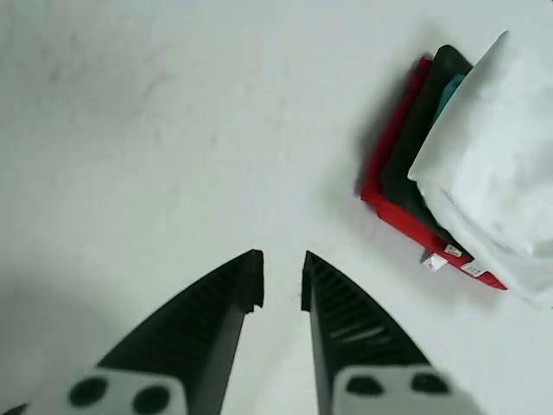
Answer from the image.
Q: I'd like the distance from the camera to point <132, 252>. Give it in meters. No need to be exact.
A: 0.27
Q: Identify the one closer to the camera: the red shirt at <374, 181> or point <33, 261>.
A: point <33, 261>
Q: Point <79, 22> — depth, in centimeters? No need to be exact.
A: 27
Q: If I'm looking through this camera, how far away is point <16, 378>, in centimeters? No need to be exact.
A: 25
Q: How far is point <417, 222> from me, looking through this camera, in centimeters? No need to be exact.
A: 31
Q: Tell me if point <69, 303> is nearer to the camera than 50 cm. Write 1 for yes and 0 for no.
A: 1
